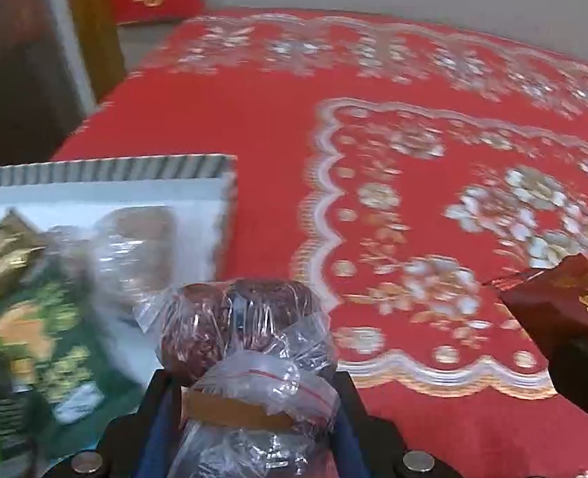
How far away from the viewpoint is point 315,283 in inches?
9.25

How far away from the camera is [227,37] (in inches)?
19.95

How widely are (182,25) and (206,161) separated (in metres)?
0.42

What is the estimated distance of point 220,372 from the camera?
9.6 cm

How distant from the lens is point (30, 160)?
1.815 feet

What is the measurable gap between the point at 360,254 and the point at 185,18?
556 millimetres

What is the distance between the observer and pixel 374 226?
0.876 feet

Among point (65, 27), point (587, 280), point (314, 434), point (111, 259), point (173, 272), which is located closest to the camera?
point (314, 434)

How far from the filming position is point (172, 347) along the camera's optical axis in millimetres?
104

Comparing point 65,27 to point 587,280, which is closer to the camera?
point 587,280

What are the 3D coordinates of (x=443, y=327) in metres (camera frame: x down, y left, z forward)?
(0.047, -0.082, 0.216)

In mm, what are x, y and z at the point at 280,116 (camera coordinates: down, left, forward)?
(-107, 10, 358)

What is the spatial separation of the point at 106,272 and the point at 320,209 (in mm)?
144

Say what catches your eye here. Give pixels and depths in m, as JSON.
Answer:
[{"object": "green packet", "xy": [46, 349], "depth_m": 0.159}]

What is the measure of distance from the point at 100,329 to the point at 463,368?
17.8 centimetres

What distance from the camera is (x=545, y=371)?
0.645ft

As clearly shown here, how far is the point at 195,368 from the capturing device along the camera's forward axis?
0.10 meters

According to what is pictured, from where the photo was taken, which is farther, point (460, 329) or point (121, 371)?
point (460, 329)
